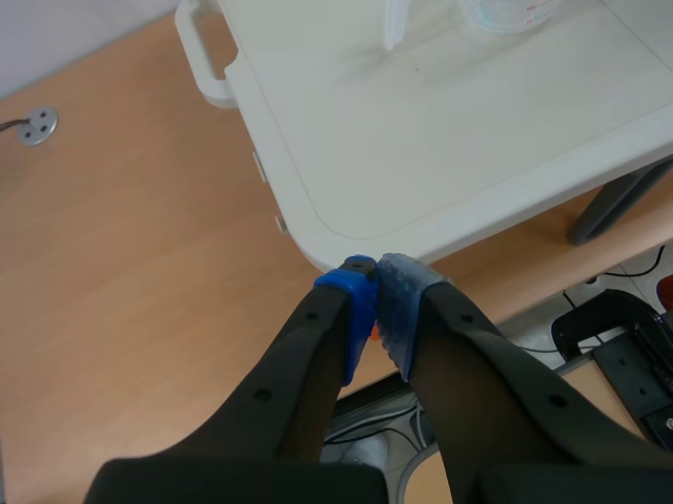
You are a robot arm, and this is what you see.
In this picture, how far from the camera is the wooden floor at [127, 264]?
Its depth is about 564 mm.
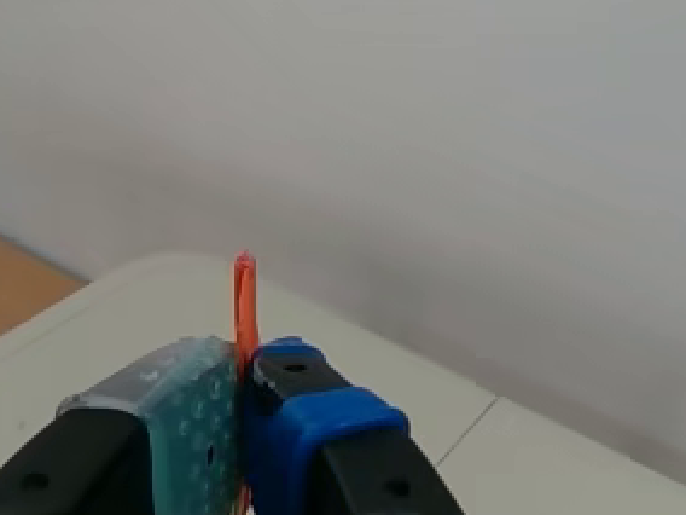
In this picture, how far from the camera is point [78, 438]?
Its depth is about 96 mm.
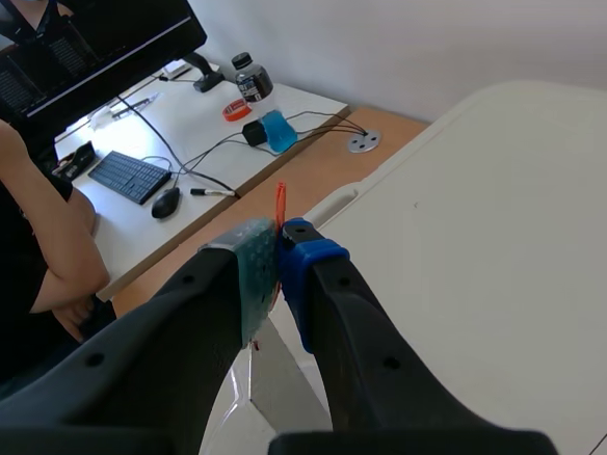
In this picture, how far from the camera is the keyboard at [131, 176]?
Its depth is about 1148 mm.
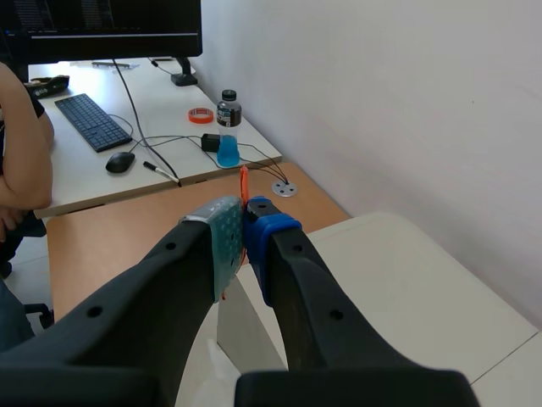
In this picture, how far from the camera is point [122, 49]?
Its depth is about 1135 mm.
